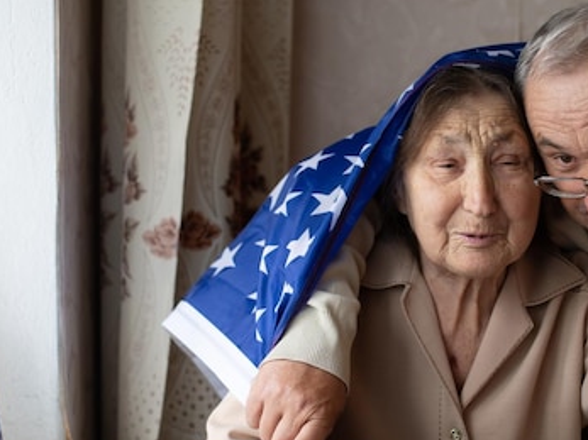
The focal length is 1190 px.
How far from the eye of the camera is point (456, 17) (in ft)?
7.19

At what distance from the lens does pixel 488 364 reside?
5.44 feet

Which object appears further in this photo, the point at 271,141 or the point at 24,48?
the point at 271,141

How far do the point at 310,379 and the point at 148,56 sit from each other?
665 millimetres

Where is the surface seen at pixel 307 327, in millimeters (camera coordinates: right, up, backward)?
(18, -141, -1551)

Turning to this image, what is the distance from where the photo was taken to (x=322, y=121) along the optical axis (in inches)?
87.3

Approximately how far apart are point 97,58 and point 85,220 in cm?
28

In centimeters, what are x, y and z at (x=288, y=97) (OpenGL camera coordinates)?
(-1, 22, -217)

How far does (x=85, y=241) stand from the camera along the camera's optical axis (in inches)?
78.0

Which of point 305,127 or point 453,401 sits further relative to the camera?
point 305,127

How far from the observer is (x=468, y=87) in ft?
5.44

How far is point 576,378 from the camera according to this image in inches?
66.1

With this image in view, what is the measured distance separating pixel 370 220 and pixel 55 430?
0.56 m

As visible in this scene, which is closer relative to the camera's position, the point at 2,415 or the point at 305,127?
the point at 2,415

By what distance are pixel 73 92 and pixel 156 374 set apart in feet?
1.52

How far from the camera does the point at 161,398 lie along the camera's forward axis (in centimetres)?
190

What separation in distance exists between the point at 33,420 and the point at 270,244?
0.45 m

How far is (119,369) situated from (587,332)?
753mm

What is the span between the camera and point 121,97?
6.49 feet

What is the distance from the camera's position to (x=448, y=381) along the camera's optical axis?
1.66 metres

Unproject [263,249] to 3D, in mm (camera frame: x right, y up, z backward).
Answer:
(-43, -42, -1698)
